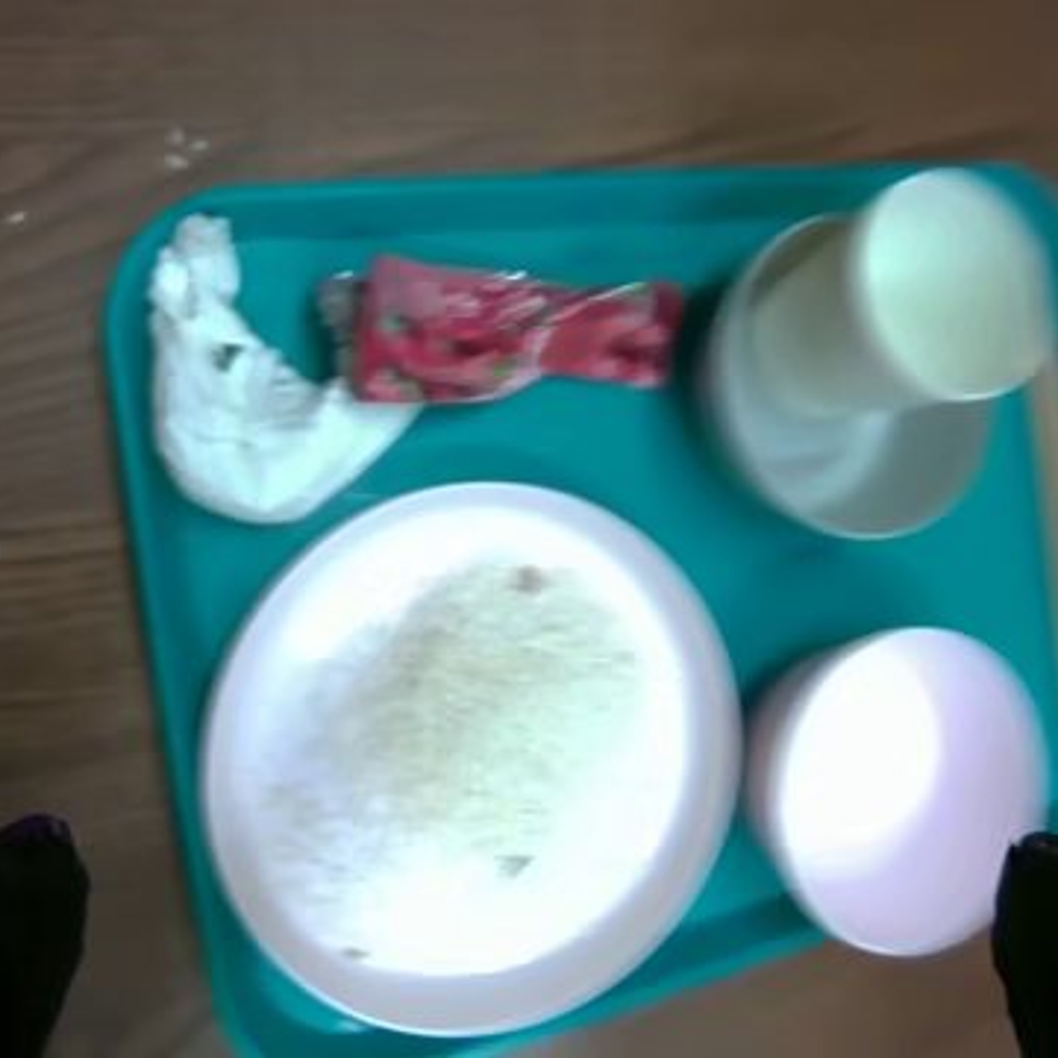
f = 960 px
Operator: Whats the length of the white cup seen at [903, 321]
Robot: Approx. 10.1 cm
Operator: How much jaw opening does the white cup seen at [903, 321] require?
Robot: Approx. 7.0 cm
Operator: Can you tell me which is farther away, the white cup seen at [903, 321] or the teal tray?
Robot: The teal tray
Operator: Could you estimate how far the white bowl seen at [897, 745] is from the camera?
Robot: Approx. 39.1 cm
